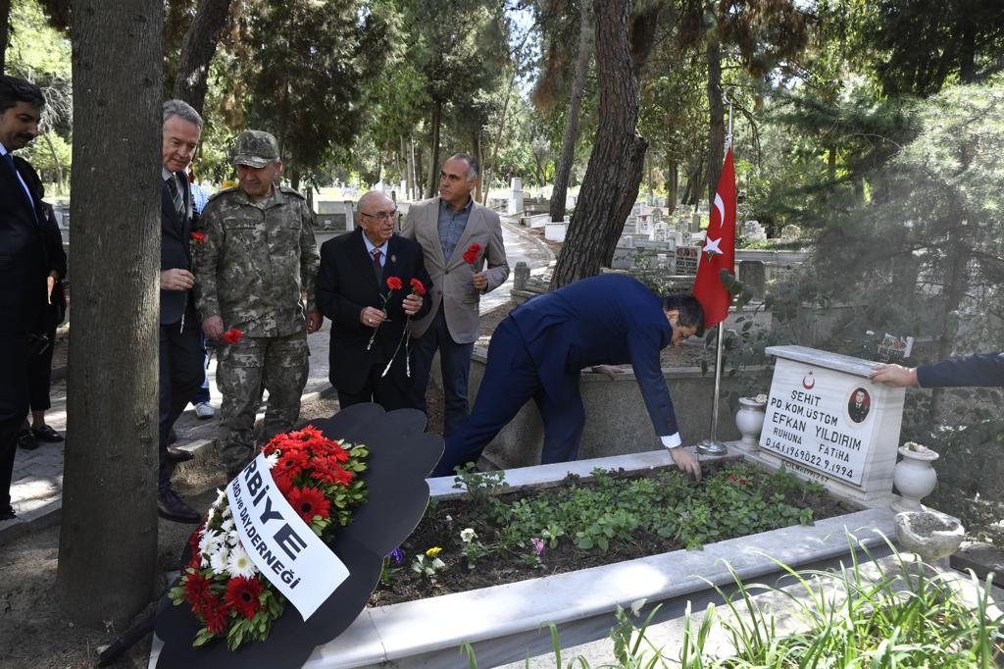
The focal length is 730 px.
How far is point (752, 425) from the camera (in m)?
4.184
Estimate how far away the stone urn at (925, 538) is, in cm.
288.7
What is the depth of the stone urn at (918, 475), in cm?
334.0
